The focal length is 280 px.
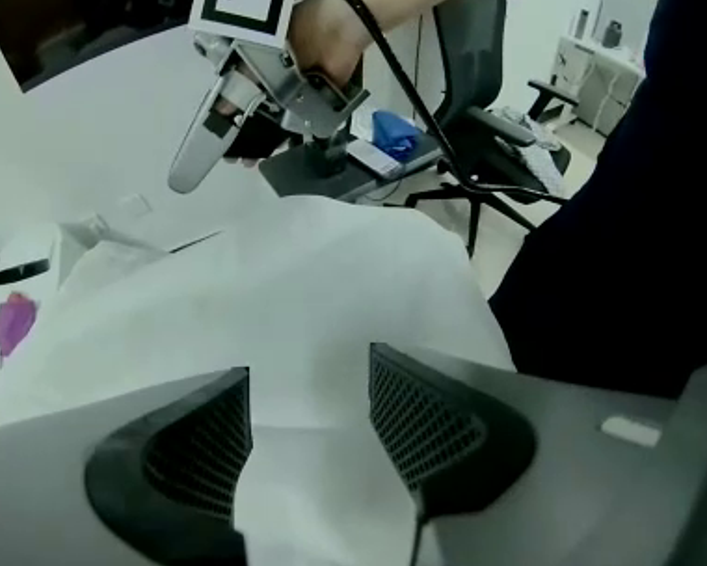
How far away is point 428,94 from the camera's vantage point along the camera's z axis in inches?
44.80

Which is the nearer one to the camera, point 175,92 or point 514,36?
point 175,92

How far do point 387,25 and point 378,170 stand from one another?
0.468 meters

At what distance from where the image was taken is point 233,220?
1.131 m

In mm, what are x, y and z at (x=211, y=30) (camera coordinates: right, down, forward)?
(-85, -153, 113)

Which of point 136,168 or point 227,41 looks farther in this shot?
point 136,168

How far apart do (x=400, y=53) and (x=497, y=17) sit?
1.598ft

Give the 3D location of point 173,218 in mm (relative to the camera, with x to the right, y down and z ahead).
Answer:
(-709, -230, 950)

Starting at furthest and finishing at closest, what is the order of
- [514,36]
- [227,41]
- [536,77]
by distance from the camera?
[536,77]
[514,36]
[227,41]

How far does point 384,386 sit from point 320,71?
22.5cm

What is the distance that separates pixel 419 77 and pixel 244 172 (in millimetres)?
884

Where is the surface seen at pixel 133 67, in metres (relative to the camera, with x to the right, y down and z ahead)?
(-0.594, -0.560, 0.467)

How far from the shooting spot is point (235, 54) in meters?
0.133

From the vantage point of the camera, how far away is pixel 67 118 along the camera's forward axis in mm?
452

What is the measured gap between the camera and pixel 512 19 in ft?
3.255

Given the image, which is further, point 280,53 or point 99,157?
point 99,157

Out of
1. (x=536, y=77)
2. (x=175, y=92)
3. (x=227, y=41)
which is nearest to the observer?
(x=227, y=41)

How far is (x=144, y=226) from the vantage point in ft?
2.937

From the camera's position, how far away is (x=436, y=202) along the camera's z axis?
1.433m

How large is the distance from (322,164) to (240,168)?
52.1cm

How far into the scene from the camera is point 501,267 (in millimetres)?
1259

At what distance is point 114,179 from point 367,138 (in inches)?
33.29

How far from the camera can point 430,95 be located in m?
1.152
